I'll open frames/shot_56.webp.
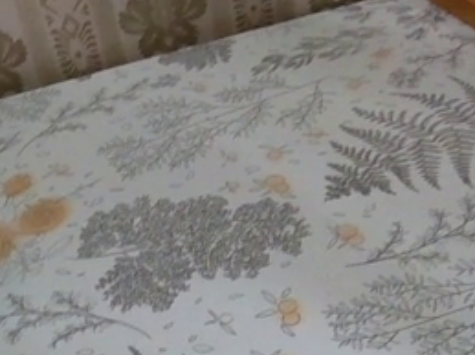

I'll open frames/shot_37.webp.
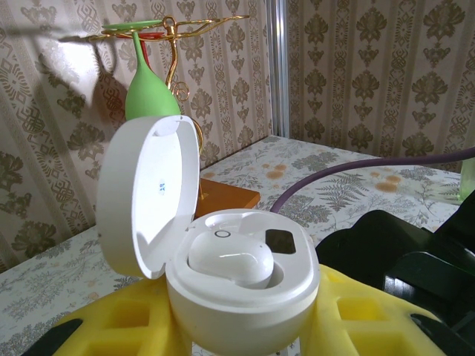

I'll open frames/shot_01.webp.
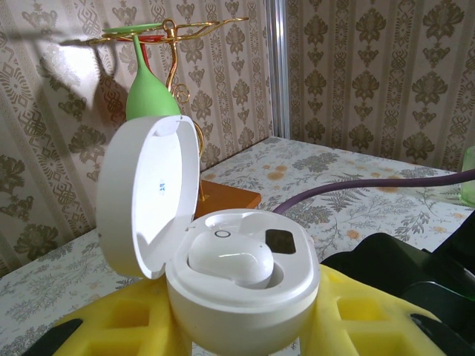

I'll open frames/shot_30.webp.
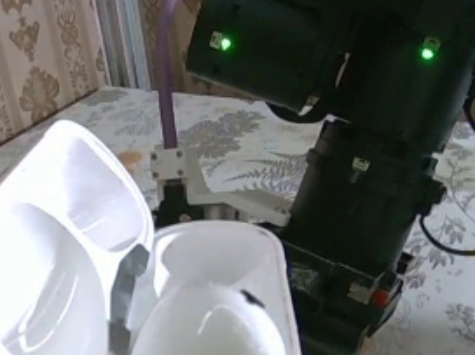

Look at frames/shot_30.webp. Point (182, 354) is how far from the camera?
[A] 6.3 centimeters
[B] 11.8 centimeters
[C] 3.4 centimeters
A

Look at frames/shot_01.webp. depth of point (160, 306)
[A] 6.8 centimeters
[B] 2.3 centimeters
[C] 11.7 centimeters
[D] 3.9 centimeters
A

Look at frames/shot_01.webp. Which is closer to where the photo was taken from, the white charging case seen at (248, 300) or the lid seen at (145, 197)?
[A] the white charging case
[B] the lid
A

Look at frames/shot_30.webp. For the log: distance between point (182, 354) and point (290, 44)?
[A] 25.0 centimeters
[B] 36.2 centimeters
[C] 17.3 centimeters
A

